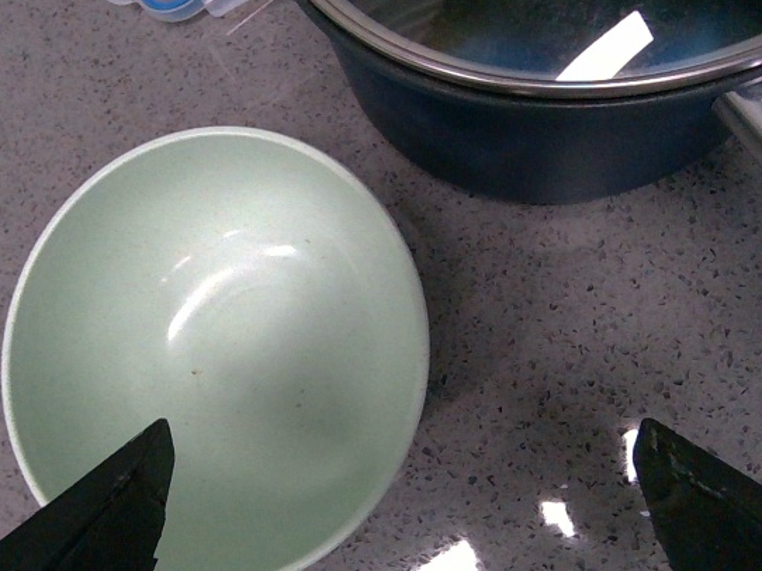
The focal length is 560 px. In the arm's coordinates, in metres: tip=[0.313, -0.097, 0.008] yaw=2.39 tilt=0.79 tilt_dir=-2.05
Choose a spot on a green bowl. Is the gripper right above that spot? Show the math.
Green bowl: at (218, 359)
Going straight down, the gripper lands at: (416, 436)
Offset right in the picture ≈ -0.080 m
Offset up in the picture ≈ 0.027 m
Picture right, in the arm's axes = (cos(yaw), sin(yaw)) = (cos(2.39), sin(2.39)) = (-0.731, 0.683)
Picture up, in the arm's axes = (-sin(yaw), cos(yaw)) = (-0.683, -0.731)
Move = offset right * picture right + offset up * picture up = -0.080 * (-0.731, 0.683) + 0.027 * (-0.683, -0.731) = (0.040, -0.074) m
Target = tip + move = (0.313, -0.097) + (0.040, -0.074) = (0.353, -0.171) m
Length of the move = sqrt(0.040^2 + (-0.074)^2) = 0.084 m
Lined up (within 0.02 m)? 0.084 >= 0.02, so no
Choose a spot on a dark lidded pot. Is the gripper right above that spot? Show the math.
Dark lidded pot: at (527, 120)
Going straight down, the gripper lands at: (416, 436)
Offset right in the picture ≈ 0.028 m
Offset up in the picture ≈ 0.070 m
Picture right, in the arm's axes = (cos(yaw), sin(yaw)) = (cos(2.39), sin(2.39)) = (-0.731, 0.683)
Picture up, in the arm's axes = (-sin(yaw), cos(yaw)) = (-0.683, -0.731)
Move = offset right * picture right + offset up * picture up = 0.028 * (-0.731, 0.683) + 0.070 * (-0.683, -0.731) = (-0.068, -0.032) m
Target = tip + move = (0.313, -0.097) + (-0.068, -0.032) = (0.245, -0.129) m
Length of the move = sqrt((-0.068)^2 + (-0.032)^2) = 0.075 m
Lined up (within 0.02 m)? 0.075 >= 0.02, so no
